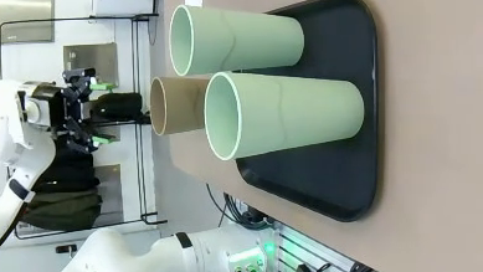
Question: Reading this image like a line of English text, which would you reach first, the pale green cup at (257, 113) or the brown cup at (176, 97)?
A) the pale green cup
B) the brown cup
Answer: B

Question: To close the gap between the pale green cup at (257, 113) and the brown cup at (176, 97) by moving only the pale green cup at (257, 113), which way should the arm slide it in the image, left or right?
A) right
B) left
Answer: B

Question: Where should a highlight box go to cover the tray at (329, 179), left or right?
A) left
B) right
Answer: B

